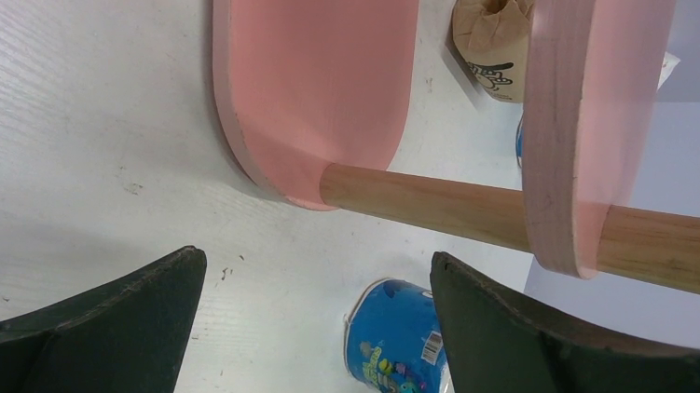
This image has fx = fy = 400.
Input: How much farther forward along the gripper's axis is the wooden post seen at <662, 249> than the fingertips?
Output: 0.006 m.
Input: In this image, is the brown paper towel roll less than 0.16 m from the tips of the fingers?
(1) Yes
(2) No
Output: 2
Input: teleop check: sideways distance from claw to the wooden post seen at <662, 249>?
(1) right: 0.133 m
(2) left: 0.133 m
Output: 1
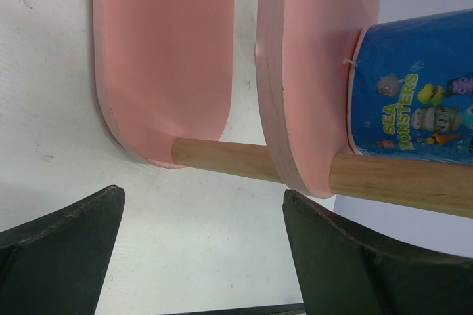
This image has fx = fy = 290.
Input: How much farther forward along the gripper's axis is the light wooden post seen at <440, 187> than the fingertips?
Output: 0.008 m.
Input: teleop check: sideways distance from claw to the light wooden post seen at <440, 187>?
(1) left: 0.132 m
(2) right: 0.132 m
Output: 2
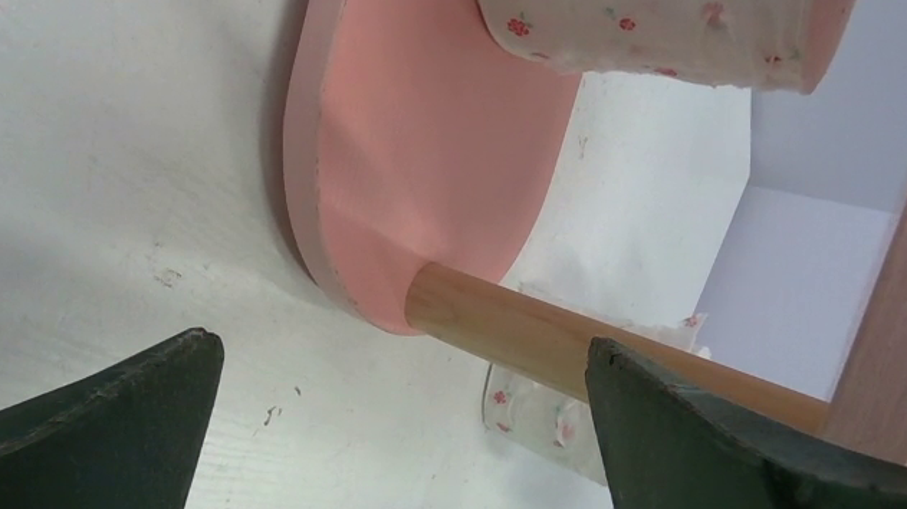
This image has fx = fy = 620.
Input: How much farther forward along the gripper's axis is the rose-print roll seen at <702, 2> than the fingertips?
(1) 0.038 m
(2) 0.063 m
(3) 0.103 m
(4) 0.170 m
Output: 3
Input: teleop check: sideways distance from claw to the rose-print roll seen at <702, 2>?
(1) right: 0.089 m
(2) left: 0.089 m
Output: 1
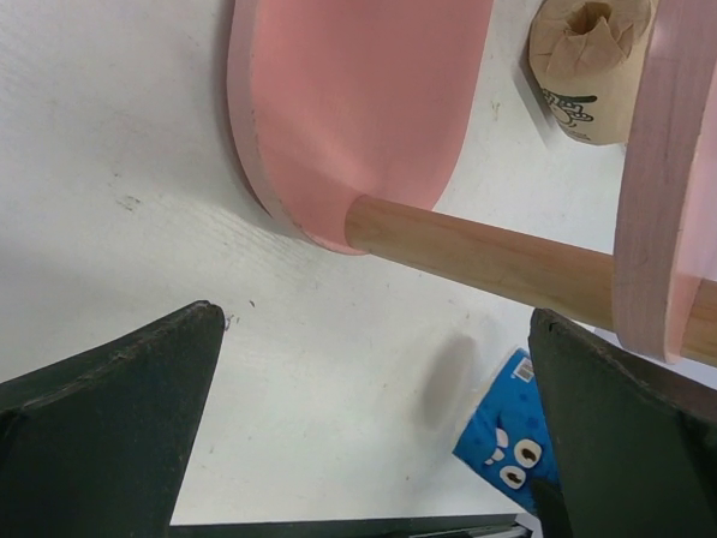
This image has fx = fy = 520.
Input: How much farther forward along the gripper's axis is the brown paper towel roll seen at <593, 18> than the fingertips?
(1) 0.345 m
(2) 0.083 m
(3) 0.169 m
(4) 0.704 m
Output: 1
Input: teleop check: sideways distance from claw to the brown paper towel roll seen at <593, 18>?
(1) right: 0.170 m
(2) left: 0.170 m
Output: 1
